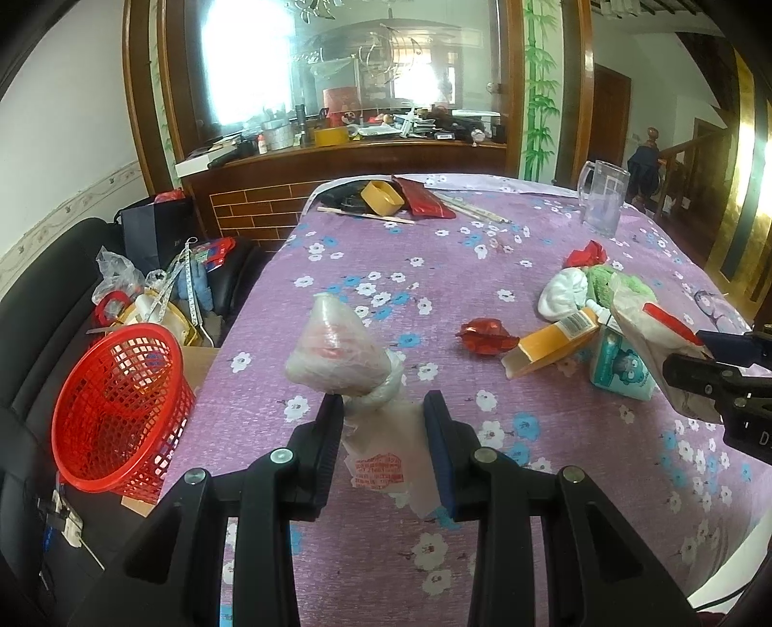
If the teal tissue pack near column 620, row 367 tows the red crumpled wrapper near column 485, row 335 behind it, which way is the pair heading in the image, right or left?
Right
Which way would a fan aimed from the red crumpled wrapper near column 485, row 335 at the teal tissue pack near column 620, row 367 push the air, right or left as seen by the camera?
Right
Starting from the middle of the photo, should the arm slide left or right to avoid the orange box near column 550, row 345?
Left
